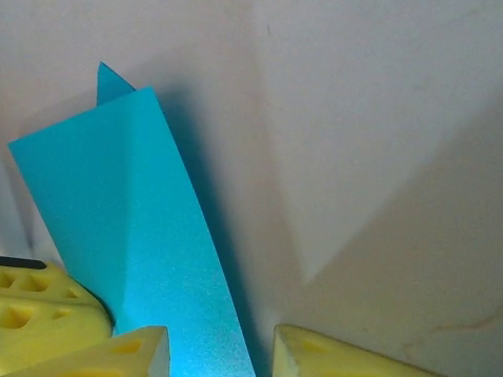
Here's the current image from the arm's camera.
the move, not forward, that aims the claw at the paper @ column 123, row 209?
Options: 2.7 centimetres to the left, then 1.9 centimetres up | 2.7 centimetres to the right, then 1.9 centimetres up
2.7 centimetres to the left, then 1.9 centimetres up
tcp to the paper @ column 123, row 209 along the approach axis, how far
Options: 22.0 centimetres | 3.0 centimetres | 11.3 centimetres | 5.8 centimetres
3.0 centimetres
